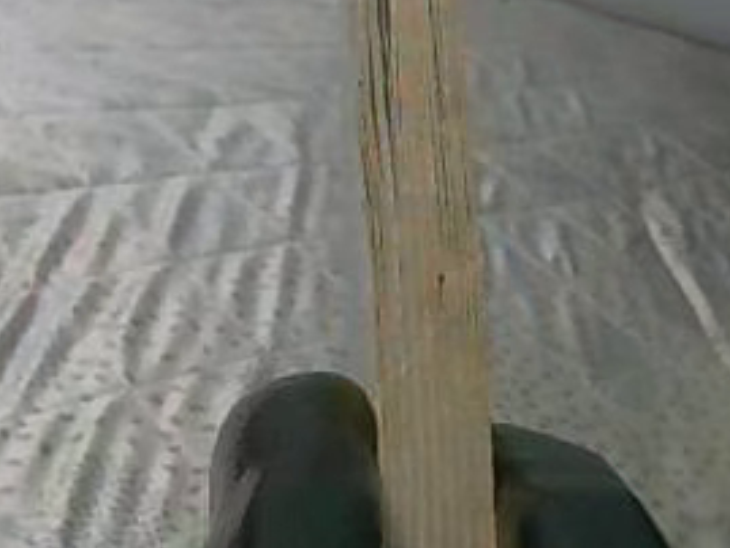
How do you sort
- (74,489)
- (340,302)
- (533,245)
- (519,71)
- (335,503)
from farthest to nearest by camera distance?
(519,71) → (533,245) → (340,302) → (74,489) → (335,503)

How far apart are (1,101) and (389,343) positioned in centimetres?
80.7

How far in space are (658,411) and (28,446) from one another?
1.392 ft

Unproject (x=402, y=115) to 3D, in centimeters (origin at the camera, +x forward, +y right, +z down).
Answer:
(9.0, 0.3, -1.3)

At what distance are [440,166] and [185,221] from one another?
69.2 centimetres

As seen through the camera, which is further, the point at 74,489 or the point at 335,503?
the point at 74,489

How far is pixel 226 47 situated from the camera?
1035 millimetres

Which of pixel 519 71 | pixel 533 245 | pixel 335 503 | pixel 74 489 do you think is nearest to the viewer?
pixel 335 503

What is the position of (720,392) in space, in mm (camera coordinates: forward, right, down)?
(804, 257, 86)

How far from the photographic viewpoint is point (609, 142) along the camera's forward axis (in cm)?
113.3

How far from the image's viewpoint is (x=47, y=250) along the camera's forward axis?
68.8cm

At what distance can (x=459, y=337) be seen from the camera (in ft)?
0.262

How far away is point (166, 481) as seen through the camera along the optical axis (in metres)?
0.552

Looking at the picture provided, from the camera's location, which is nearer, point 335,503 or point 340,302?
point 335,503

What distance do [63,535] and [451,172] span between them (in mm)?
459

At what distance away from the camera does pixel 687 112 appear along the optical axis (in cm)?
127.9

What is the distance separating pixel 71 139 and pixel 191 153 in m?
0.089

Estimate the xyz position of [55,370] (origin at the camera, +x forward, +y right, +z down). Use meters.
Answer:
(0.599, -0.169, 0.053)

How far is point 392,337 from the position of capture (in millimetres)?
80

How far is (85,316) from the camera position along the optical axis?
0.647 metres

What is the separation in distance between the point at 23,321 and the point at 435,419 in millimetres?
584

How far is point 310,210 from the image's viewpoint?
0.831m

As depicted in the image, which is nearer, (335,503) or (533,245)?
(335,503)
